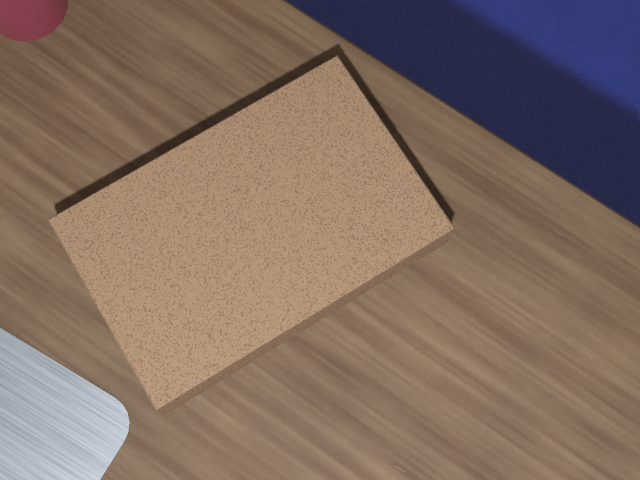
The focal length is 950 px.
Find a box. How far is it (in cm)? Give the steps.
Position in the image: (250, 233)
Edge pixels: (104, 318), (400, 149)
Apparent size = √((400 − 104)² + (318 − 149)²) = 341 px
Actual size ≈ 17.3 cm
Depth = focal length × actual size ÷ apparent size = 950 × 17.3 ÷ 341 = 48.2 cm
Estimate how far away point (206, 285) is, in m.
0.474
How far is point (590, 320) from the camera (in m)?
0.500
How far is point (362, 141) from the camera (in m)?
0.494
